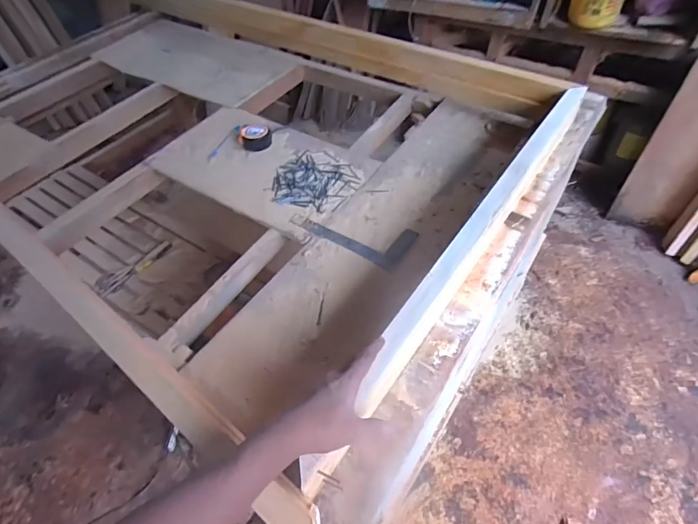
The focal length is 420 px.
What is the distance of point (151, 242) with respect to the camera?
1394mm

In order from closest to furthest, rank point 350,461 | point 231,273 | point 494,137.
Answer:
1. point 350,461
2. point 231,273
3. point 494,137

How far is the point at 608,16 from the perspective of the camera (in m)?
1.486

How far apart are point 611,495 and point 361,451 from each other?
111.8 centimetres

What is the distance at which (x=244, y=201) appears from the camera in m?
0.943

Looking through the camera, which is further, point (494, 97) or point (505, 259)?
point (494, 97)

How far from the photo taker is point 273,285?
77.0 centimetres

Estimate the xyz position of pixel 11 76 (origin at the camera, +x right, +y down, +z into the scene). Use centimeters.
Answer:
(-110.4, -60.7, 136.2)

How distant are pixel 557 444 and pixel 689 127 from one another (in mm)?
1313

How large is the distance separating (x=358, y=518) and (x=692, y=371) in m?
1.515

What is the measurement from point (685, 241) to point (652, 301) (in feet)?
1.144

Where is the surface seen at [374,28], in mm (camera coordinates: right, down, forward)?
(136, -1260, 2248)

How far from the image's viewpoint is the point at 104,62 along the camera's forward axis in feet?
4.815

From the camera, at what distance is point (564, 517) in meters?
1.208

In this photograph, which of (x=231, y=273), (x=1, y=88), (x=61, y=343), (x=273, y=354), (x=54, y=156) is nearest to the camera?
(x=273, y=354)

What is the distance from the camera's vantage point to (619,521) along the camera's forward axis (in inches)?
47.06

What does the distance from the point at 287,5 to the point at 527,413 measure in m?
2.499

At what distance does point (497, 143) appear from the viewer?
3.286ft

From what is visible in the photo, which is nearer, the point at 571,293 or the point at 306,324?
the point at 306,324

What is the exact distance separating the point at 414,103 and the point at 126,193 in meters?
0.834

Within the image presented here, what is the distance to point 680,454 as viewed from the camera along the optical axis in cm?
126.6

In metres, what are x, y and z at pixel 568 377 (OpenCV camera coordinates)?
(0.773, 0.406, 1.467)
